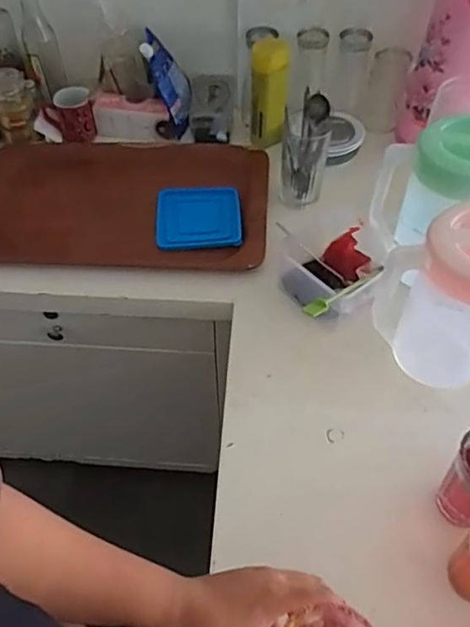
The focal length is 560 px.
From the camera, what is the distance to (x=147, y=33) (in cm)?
103.9

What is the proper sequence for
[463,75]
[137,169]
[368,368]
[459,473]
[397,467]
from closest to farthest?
[459,473] < [397,467] < [368,368] < [463,75] < [137,169]

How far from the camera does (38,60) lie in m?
1.07

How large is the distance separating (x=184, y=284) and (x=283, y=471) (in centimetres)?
33.1

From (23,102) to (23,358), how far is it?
18.85 inches

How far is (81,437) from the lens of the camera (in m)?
1.34

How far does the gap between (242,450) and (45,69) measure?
0.85 meters

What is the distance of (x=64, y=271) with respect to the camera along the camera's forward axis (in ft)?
2.93

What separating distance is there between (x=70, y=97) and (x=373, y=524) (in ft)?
2.98

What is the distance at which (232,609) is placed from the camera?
428mm

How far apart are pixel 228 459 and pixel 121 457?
778 millimetres

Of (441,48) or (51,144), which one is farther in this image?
(51,144)

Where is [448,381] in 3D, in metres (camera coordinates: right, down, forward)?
(0.280, 0.093, 0.753)

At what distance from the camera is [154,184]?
3.311 feet

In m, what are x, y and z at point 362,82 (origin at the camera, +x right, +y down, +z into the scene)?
(0.239, -0.437, 1.110)

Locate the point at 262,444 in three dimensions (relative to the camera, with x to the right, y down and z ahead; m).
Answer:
(0.033, 0.170, 0.716)

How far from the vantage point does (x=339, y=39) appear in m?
1.01

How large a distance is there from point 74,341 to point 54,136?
40.7cm

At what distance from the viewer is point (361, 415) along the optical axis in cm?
74.1

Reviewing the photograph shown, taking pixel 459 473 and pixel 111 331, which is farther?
pixel 111 331

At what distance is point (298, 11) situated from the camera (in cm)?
102.1

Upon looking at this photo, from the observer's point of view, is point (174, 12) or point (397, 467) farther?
point (174, 12)

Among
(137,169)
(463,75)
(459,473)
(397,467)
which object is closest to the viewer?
(459,473)
